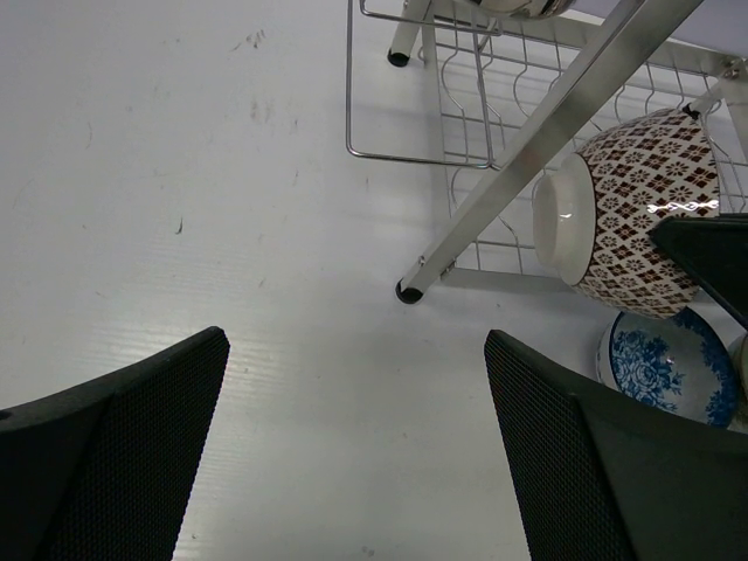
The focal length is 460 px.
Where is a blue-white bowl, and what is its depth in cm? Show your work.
Pixel: (671, 365)
Endpoints: (603, 336), (737, 378)
Apparent size = √((737 - 603)² + (378 - 336)²) = 140 px
Real size ≈ 11.4 cm
Distance from the camera = focal length · real size / apparent size = 460 · 11.4 / 140 = 37.5 cm
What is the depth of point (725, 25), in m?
0.579
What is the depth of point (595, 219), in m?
0.231
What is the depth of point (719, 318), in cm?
45.5
